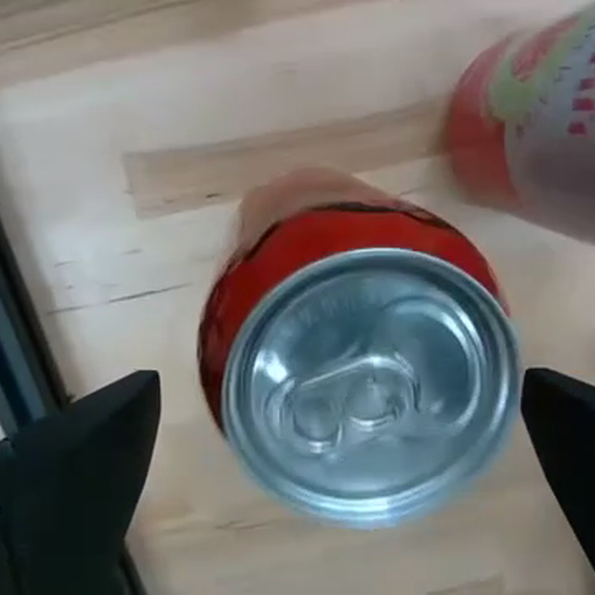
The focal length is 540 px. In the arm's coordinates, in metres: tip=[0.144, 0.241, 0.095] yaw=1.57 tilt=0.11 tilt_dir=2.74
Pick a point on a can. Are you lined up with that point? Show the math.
Can: pixel (362, 372)
Spot straight below the gripper: (347, 395)
Gap right in the picture: about 0.001 m
Gap up in the picture: about 0.010 m
Picture right, in the arm's axes = (cos(yaw), sin(yaw)) = (cos(1.57), sin(1.57)) = (0.001, 1.000)
Picture up, in the arm's axes = (-sin(yaw), cos(yaw)) = (-1.000, 0.001)
Move = gap right * picture right + gap up * picture up = 0.001 * (0.001, 1.000) + 0.010 * (-1.000, 0.001) = (-0.010, 0.001) m
Goal = tip + move = (0.144, 0.241) + (-0.010, 0.001) = (0.134, 0.242) m
Distance to move = sqrt((-0.010)^2 + 0.001^2) = 0.010 m
Lined up (within 0.02 m)? 0.010 < 0.02, so yes
